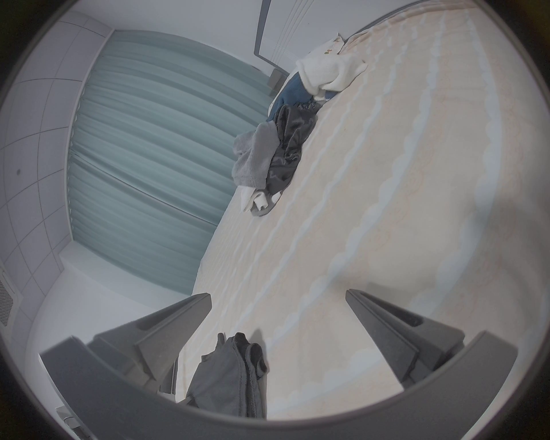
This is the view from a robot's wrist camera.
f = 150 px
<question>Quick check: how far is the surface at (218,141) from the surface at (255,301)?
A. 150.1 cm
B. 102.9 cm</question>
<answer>A.</answer>
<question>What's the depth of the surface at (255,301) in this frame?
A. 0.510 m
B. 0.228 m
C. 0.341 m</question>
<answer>B.</answer>
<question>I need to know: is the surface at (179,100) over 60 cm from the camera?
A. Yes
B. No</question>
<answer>A.</answer>
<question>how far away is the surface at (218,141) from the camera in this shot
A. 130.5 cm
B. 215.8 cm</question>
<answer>A.</answer>
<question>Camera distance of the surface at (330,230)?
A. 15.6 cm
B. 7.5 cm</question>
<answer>A.</answer>
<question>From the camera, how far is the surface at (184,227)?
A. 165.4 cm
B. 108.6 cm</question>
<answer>A.</answer>
